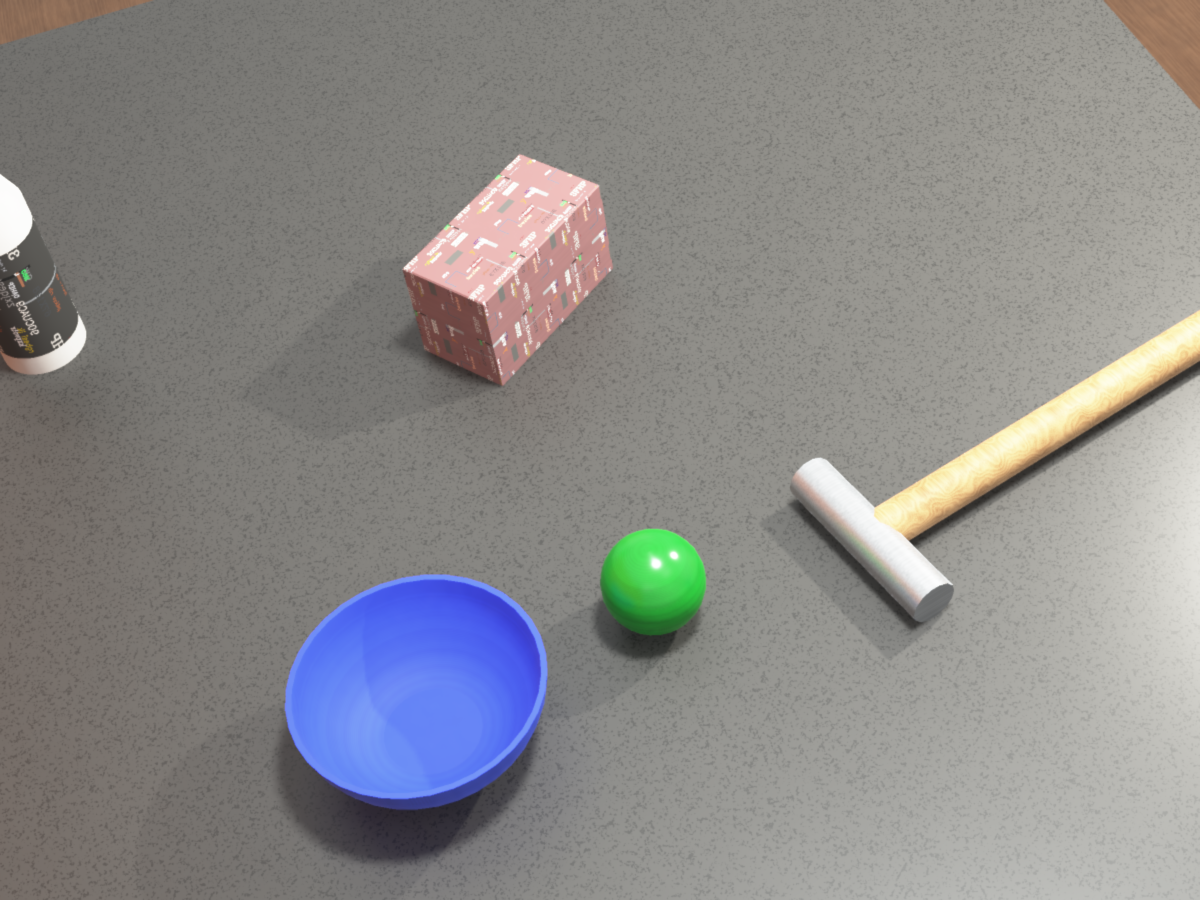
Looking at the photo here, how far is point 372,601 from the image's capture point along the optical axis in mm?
998

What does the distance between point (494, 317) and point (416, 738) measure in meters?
0.264

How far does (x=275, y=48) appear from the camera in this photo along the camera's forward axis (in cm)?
140.4

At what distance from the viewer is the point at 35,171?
4.409 ft

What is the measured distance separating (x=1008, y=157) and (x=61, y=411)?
631 millimetres

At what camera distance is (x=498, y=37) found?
4.526 ft

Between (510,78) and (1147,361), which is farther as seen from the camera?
(510,78)

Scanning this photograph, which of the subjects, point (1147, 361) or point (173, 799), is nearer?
point (173, 799)

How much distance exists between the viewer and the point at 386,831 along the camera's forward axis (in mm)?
959

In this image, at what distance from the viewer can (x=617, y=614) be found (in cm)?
99.2

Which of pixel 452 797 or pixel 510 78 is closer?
pixel 452 797

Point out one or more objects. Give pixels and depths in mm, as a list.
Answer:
- box (509, 268): 1113 mm
- ball (653, 582): 977 mm

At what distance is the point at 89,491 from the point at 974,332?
0.543 m

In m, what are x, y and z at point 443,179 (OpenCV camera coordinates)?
(-0.107, -0.185, 1.284)

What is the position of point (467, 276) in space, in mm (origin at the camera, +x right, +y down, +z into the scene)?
(-79, -103, 1113)

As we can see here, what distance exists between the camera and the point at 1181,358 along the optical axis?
107.3cm

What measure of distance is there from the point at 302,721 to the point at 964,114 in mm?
617

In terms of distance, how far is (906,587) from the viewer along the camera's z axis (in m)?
0.990
